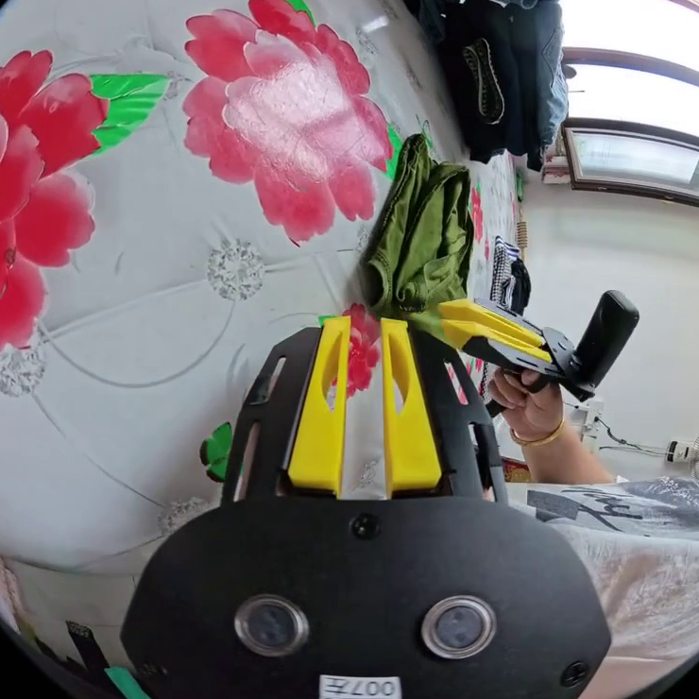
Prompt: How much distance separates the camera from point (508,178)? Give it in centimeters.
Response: 103.3 centimeters

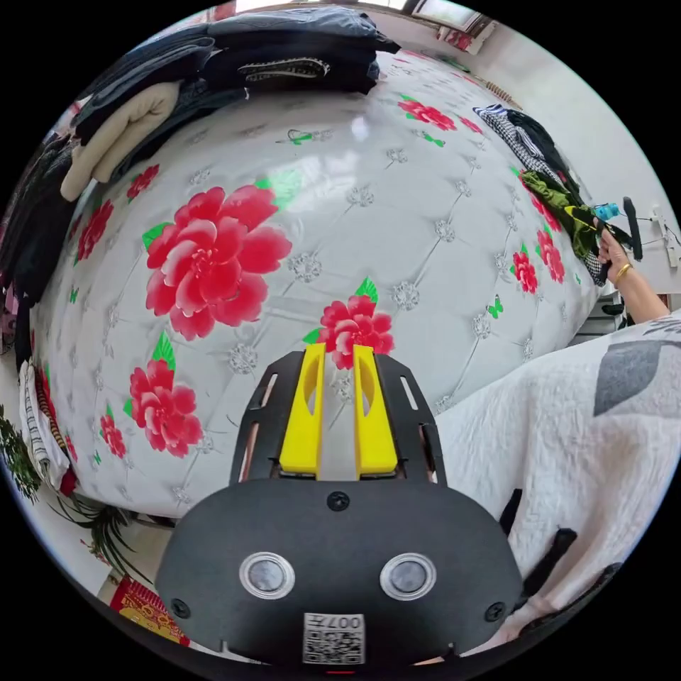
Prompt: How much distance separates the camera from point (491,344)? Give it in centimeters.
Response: 22.3 centimeters

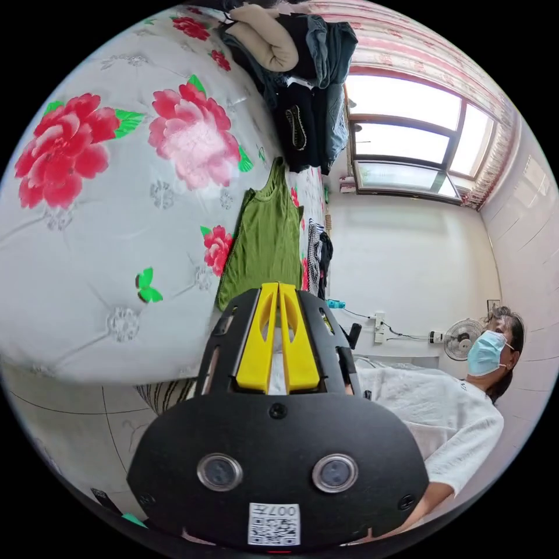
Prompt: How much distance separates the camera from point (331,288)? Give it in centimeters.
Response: 172.9 centimeters

